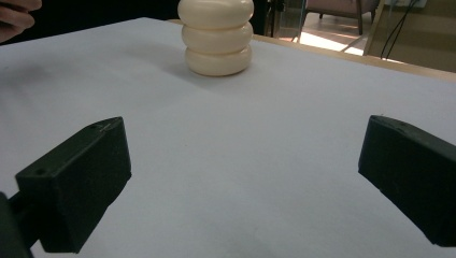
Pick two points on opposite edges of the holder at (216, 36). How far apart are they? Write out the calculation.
Actual size: about 9.5 cm
Edges: (182, 38), (251, 38)
Size in the image = 251 - 182 = 69 px
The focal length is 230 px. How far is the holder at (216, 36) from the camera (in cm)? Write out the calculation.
Depth = focal length * actual size / size in the image = 230 * 9.5 / 69 = 31.7 cm
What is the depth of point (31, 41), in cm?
51.0
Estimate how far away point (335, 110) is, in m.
0.260
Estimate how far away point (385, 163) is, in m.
0.073
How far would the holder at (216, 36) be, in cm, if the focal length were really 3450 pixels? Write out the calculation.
Depth = focal length * actual size / size in the image = 3450 * 9.5 / 69 = 475.0 cm
